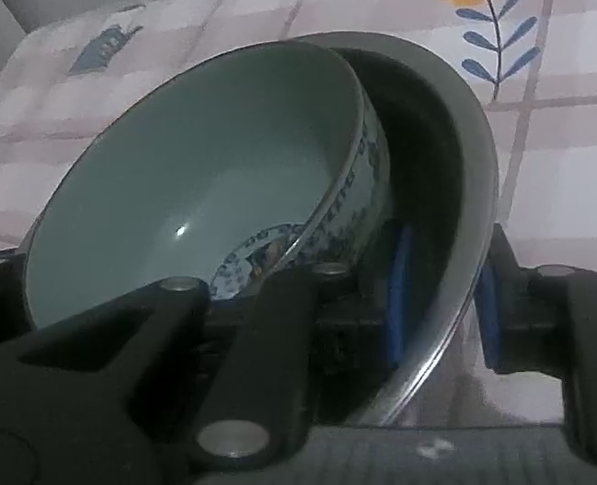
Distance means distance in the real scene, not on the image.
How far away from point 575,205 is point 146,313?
164 mm

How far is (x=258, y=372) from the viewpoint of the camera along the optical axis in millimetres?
76

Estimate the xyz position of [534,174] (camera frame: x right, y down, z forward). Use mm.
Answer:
(82, -22, 229)

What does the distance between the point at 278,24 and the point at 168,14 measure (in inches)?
4.65

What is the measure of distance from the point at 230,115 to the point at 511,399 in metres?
0.119

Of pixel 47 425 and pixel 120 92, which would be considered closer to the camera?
pixel 47 425

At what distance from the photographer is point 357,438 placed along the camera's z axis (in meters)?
0.064

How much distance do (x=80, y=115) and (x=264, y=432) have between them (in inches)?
15.85

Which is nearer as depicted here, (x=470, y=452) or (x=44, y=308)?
(x=470, y=452)

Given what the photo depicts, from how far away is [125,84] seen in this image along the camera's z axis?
0.425m

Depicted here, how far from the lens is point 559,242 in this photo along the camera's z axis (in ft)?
0.685

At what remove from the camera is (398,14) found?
0.323 meters

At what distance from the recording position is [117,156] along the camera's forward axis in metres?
0.211

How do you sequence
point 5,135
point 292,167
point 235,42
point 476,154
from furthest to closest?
point 5,135, point 235,42, point 292,167, point 476,154

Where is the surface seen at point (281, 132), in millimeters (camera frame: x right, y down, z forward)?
(-5, -32, 205)

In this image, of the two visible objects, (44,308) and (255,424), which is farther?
(44,308)

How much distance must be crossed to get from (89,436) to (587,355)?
0.054 m

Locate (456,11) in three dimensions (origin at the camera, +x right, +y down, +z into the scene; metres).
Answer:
(0.073, -0.108, 0.303)

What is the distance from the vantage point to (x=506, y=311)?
0.097 m

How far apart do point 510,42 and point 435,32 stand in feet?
0.135

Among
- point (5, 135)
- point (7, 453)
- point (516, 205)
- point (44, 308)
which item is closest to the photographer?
point (7, 453)

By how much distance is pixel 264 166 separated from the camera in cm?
21.0

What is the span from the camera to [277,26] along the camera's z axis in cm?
37.4
